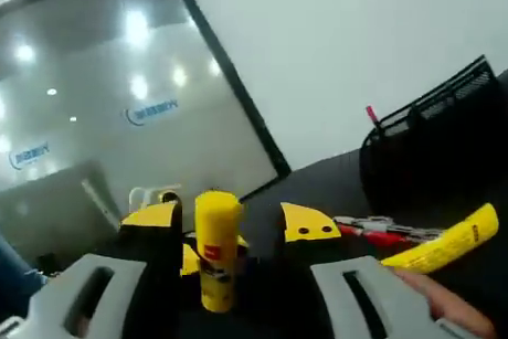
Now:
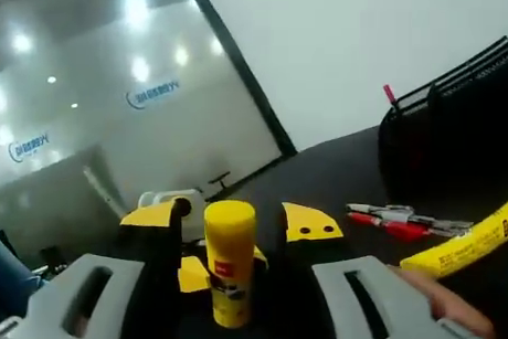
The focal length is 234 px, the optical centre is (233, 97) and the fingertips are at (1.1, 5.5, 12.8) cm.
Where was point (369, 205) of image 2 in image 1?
[352, 218]
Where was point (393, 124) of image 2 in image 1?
[375, 143]
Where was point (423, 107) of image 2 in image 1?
[403, 126]
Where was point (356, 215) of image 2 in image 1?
[339, 227]
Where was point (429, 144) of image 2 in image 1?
[408, 160]
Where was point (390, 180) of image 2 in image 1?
[372, 195]
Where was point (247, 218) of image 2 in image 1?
[236, 206]
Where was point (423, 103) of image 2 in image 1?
[402, 122]
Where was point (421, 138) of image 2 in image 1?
[400, 155]
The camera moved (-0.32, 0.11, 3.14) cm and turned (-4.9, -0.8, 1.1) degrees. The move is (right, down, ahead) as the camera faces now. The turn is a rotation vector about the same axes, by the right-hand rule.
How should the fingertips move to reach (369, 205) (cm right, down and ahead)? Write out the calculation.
Same point in image 1: (352, 218)
Lens distortion: too large to triangulate
Depth by eye ≈ 24.3 cm
Right of the camera ≈ 17.7 cm
Down from the camera ≈ 14.1 cm
From the fingertips = (right, down, depth) - fingertips = (17.7, 14.1, 24.3) - (1.1, 5.5, 12.8) = (16.6, 8.6, 11.5) cm
Is that point where the fingertips would close? no
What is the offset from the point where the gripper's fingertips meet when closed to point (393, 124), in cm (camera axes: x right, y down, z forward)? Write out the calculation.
Same point in image 1: (375, 143)
Lens distortion: too large to triangulate
Depth by eye ≈ 25.4 cm
Right of the camera ≈ 21.1 cm
Down from the camera ≈ 3.5 cm
From the fingertips = (right, down, depth) - fingertips = (21.1, 3.5, 25.4) - (1.1, 5.5, 12.8) = (20.0, -2.0, 12.6) cm
Is that point where the fingertips would close? no
